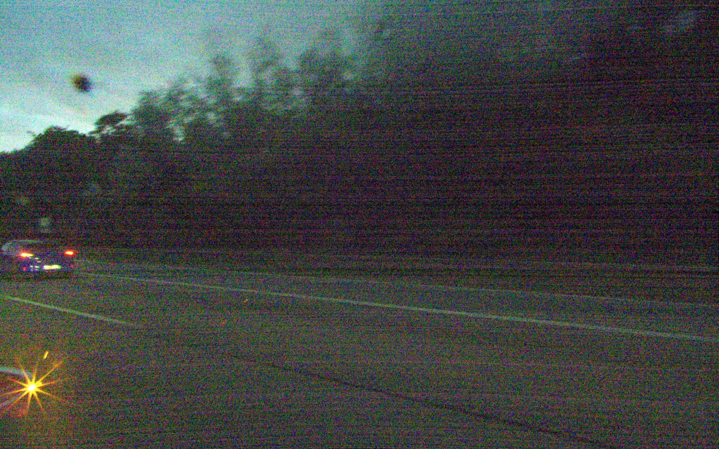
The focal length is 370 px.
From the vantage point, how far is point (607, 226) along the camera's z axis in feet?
59.5

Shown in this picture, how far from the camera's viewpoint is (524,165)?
822 inches

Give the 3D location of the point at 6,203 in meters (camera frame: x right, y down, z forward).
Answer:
(-53.56, -4.02, 55.63)

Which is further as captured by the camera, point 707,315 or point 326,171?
point 326,171

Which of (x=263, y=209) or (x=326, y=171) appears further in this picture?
(x=326, y=171)

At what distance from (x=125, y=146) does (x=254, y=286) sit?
40886mm

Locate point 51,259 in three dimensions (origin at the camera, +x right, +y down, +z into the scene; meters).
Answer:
(-10.44, 0.92, 12.44)

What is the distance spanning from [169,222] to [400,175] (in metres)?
27.3

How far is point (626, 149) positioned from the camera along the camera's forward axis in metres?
18.5

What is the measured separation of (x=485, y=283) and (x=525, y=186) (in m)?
11.2

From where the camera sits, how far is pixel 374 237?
85.3 ft

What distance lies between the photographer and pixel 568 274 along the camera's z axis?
34.0 ft

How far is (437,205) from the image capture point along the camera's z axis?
2263 cm

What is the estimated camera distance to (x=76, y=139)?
2358 inches

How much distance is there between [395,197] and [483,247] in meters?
5.95

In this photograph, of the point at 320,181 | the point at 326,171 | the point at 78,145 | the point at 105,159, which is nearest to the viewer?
the point at 320,181

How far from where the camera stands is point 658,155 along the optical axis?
1750 cm

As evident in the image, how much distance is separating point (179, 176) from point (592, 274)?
153ft

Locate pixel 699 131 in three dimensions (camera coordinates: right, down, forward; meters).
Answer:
(17.53, -4.98, 18.99)

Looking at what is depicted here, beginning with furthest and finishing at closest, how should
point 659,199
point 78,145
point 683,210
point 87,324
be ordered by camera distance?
point 78,145 → point 683,210 → point 659,199 → point 87,324

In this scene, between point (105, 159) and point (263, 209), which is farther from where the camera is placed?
point (105, 159)

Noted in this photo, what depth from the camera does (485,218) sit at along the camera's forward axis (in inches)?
859

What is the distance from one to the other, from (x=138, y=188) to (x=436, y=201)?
33.2 metres
